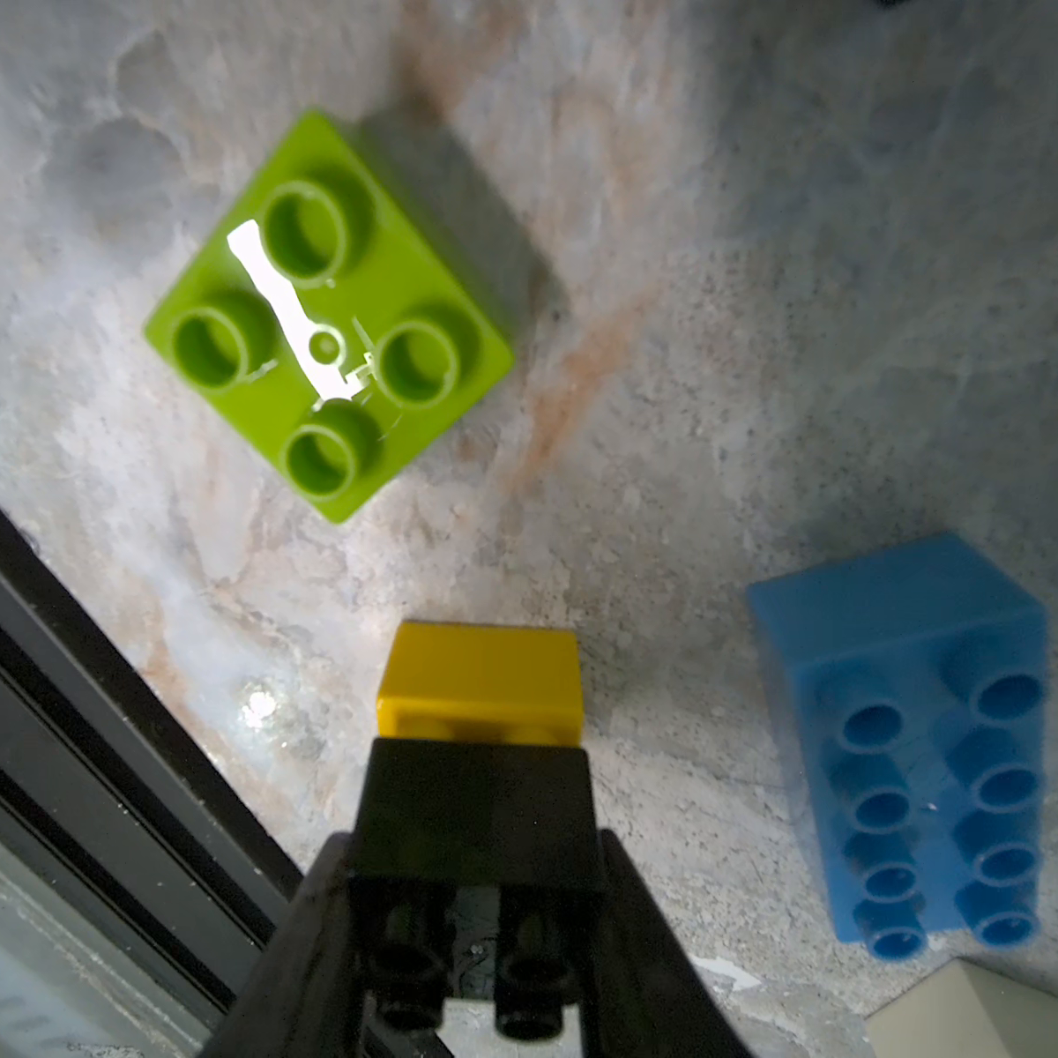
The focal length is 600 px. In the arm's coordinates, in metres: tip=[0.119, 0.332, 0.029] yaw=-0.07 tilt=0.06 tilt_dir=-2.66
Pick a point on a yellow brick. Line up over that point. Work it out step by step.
Yellow brick: at (479, 684)
Spot straight below the gripper: (465, 862)
Error right in the image ≈ 0.001 m
Error up in the image ≈ 0.025 m
Image right, in the arm's axes = (cos(yaw), sin(yaw)) = (cos(-0.07), sin(-0.07)) = (0.998, -0.070)
Image up, in the arm's axes = (-sin(yaw), cos(yaw)) = (0.070, 0.998)
Move = error right × image right + error up × image up = 0.001 × (0.998, -0.070) + 0.025 × (0.070, 0.998) = (0.003, 0.025) m
Target = tip + move = (0.119, 0.332) + (0.003, 0.025) = (0.122, 0.357) m
Length of the move = √(0.003² + 0.025²) = 0.025 m
Lined up before the move (within 0.02 m)? 0.025 ≥ 0.02, so no
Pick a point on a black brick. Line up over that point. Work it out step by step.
Black brick: at (475, 824)
Spot straight below the gripper: (465, 862)
Error right in the image ≈ 0.002 m
Error up in the image ≈ 0.021 m
Image right, in the arm's axes = (cos(yaw), sin(yaw)) = (cos(-0.07), sin(-0.07)) = (0.998, -0.070)
Image up, in the arm's axes = (-sin(yaw), cos(yaw)) = (0.070, 0.998)
Move = error right × image right + error up × image up = 0.002 × (0.998, -0.070) + 0.021 × (0.070, 0.998) = (0.003, 0.021) m
Target = tip + move = (0.119, 0.332) + (0.003, 0.021) = (0.122, 0.353) m
Length of the move = √(0.003² + 0.021²) = 0.021 m
Lined up before the move (within 0.02 m)? 0.021 ≥ 0.02, so no
